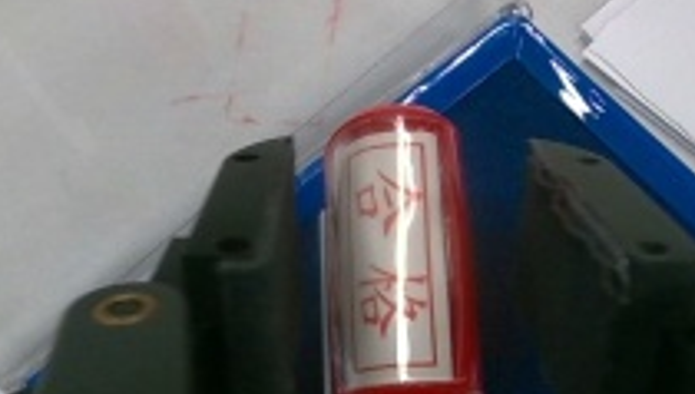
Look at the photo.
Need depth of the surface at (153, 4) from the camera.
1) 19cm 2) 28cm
1) 19cm
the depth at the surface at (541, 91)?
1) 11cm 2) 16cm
2) 16cm
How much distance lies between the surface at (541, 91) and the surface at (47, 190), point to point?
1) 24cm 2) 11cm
2) 11cm
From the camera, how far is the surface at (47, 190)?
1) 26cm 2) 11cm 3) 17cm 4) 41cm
3) 17cm
